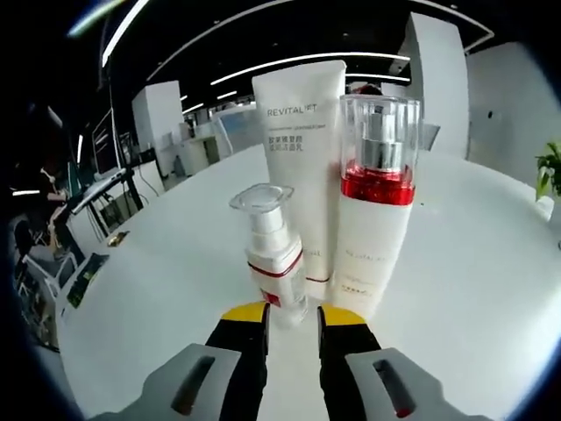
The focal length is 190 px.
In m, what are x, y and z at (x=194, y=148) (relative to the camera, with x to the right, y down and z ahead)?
(-1.881, -1.373, 3.004)

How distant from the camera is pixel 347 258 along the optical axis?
0.340 ft

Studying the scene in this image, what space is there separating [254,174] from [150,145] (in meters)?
4.514

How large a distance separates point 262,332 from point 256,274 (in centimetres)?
3.5

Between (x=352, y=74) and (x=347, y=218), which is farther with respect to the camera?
(x=352, y=74)

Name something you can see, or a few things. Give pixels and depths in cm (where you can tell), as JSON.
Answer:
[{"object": "tall flat white tube", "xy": [298, 167], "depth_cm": 10.1}, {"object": "white desk", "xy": [491, 289]}, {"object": "small pump bottle", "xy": [273, 255], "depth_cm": 9.1}, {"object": "white bottle", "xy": [373, 210], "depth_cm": 8.0}]

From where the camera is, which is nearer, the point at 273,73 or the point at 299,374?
the point at 273,73

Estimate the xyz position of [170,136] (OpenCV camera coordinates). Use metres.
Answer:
(-2.851, -1.964, 3.321)

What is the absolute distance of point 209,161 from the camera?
136.42 inches

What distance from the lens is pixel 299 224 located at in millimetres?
119

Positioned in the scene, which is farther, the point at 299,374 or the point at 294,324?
the point at 294,324

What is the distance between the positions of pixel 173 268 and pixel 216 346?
20.7 centimetres

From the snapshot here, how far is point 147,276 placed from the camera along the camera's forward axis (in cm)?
20.2

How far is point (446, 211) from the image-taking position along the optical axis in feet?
0.837

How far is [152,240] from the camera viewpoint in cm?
27.9

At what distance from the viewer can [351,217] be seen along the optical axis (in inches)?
3.50

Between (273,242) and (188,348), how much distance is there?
0.209ft

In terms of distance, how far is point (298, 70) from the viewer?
0.249 ft
